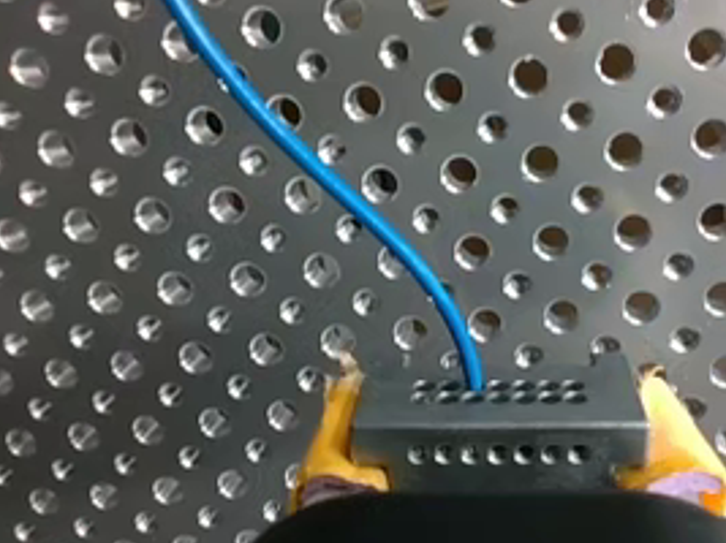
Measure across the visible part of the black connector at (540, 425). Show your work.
Physical size: about 4.0 cm
Edge pixels: (354, 440), (641, 418)
Apparent size = sqrt((641 - 354)^2 + (440 - 418)^2) = 288 px
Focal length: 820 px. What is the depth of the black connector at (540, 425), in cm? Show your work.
Depth = focal length * physical size / apparent size = 820 * 4.0 / 288 = 11.4 cm
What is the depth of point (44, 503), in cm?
24.8
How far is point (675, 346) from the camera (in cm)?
21.2
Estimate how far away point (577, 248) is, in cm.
20.4
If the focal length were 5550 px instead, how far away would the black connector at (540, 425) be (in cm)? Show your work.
Depth = focal length * physical size / apparent size = 5550 * 4.0 / 288 = 77.1 cm
